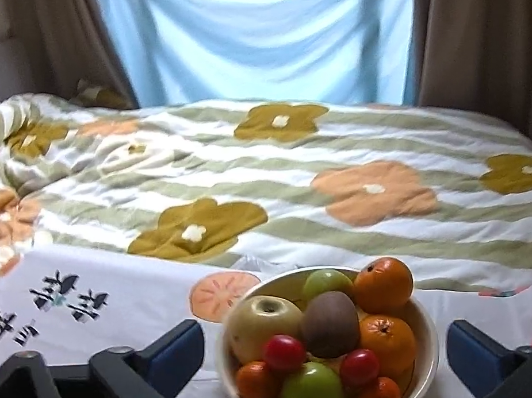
Query: If a waterline drawn on the image rose steadily from its bottom edge, which of the kiwi or the green apple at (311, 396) would it reach first?
Result: the green apple
Query: If you slide a sheet of paper up over the printed photo from its bottom edge, which of the green apple or the kiwi gets hidden first?
Result: the green apple
